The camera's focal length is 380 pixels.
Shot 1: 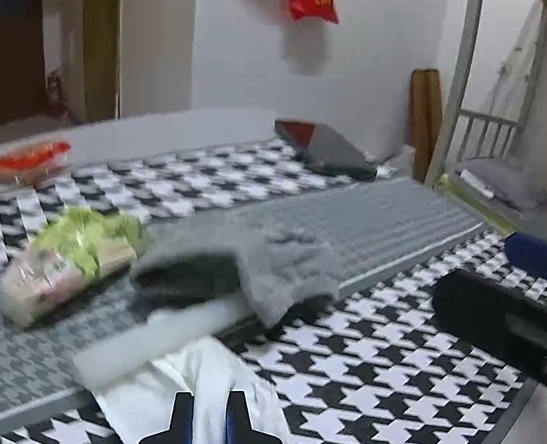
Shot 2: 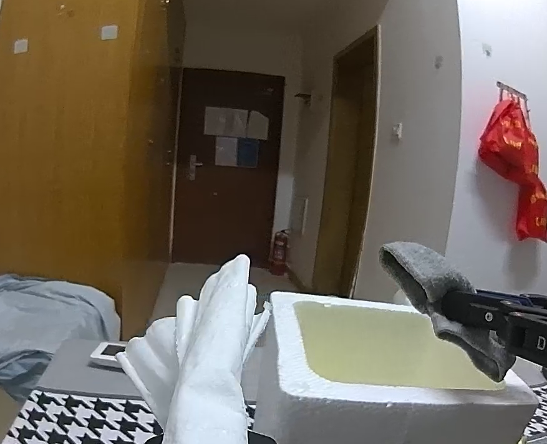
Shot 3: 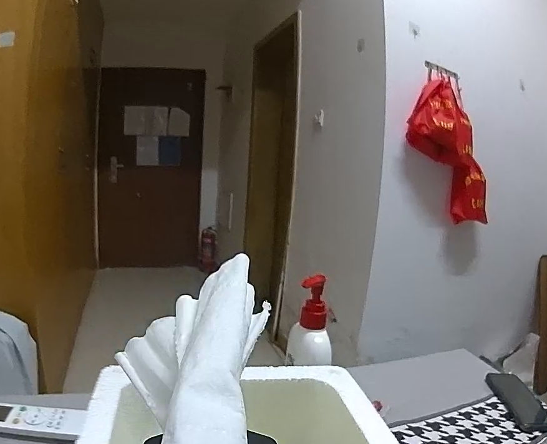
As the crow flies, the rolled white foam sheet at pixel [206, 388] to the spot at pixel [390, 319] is 1.61 m.
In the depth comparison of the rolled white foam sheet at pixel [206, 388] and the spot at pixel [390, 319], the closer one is the rolled white foam sheet at pixel [206, 388].
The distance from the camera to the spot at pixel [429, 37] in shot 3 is 1.44 m.
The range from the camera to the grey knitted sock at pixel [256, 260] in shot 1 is 0.18 m.
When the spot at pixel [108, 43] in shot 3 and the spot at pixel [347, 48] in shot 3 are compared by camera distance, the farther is the spot at pixel [108, 43] in shot 3.
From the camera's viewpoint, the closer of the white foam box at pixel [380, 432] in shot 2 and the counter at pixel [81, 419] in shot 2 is the white foam box.
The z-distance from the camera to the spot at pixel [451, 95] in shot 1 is 1.20 m.
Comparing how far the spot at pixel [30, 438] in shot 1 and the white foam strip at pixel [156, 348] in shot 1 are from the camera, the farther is the white foam strip at pixel [156, 348] in shot 1.
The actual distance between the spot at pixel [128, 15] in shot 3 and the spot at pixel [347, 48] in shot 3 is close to 2.63 m.
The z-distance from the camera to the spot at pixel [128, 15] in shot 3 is 3.22 m.
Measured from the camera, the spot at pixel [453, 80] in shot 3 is 1.51 m away.
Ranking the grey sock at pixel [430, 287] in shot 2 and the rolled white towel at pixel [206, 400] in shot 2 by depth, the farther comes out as the grey sock.
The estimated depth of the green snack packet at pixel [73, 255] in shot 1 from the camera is 0.18 m.
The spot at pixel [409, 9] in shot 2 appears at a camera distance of 1.75 m.
